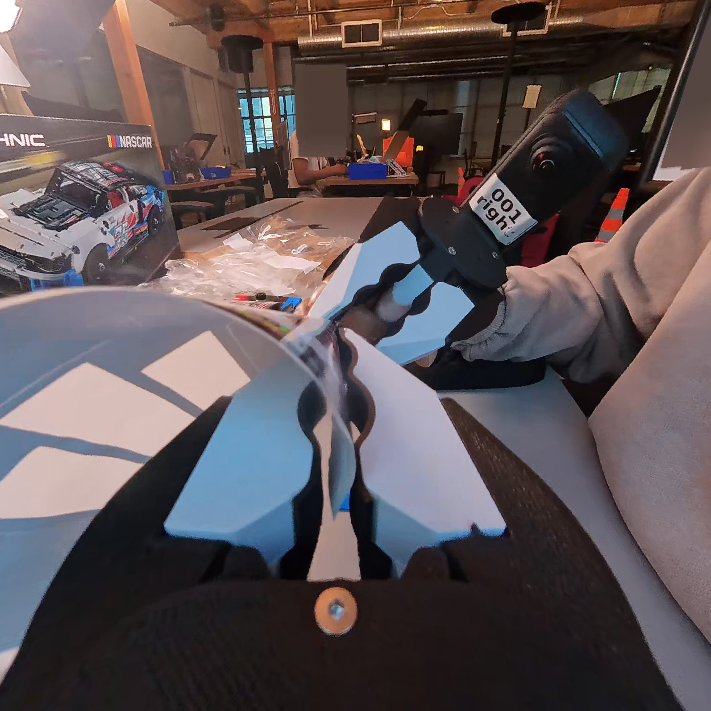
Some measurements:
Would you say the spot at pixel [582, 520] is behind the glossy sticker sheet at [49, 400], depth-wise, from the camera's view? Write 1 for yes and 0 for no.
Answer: 1
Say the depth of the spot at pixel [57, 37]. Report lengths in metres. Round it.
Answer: The camera is 0.51 m from the spot at pixel [57, 37].
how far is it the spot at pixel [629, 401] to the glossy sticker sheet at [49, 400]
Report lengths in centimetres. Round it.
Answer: I get 31 cm.
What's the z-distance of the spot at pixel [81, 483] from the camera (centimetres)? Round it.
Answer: Roughly 10 cm from the viewpoint.
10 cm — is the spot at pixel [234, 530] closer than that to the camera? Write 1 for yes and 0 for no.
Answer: 1
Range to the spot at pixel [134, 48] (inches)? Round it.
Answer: Roughly 134 in from the viewpoint.
